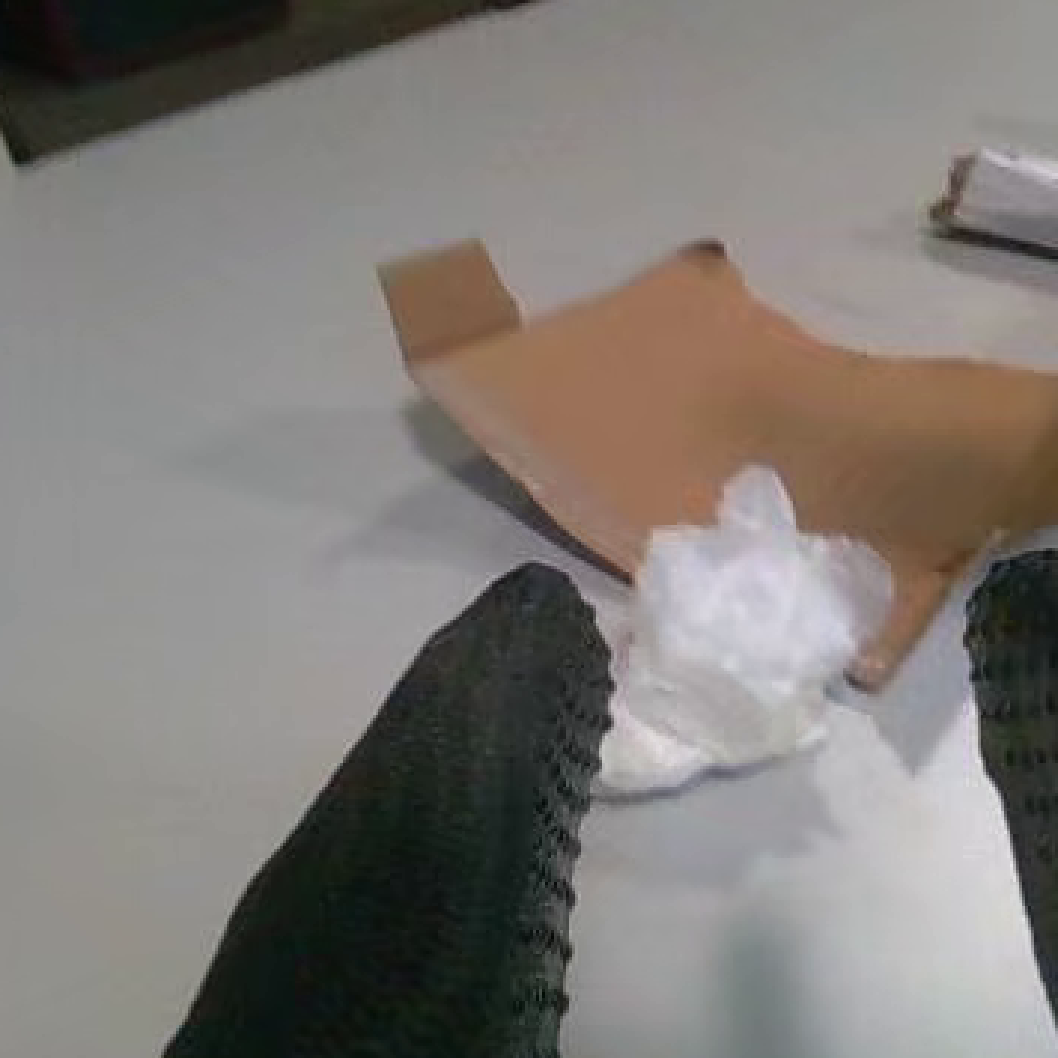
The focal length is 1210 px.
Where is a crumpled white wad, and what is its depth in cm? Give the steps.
Location: (737, 630)
Edges: (672, 791), (793, 512)
Span in pixels = √((793 - 672)² + (791 - 512)²) = 304 px
Real span ≈ 6.6 cm
Distance = focal length × real span / span in pixels = 1210 × 6.6 / 304 = 26.3 cm
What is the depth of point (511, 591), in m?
0.095
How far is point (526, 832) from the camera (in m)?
0.068
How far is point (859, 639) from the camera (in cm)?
25.0
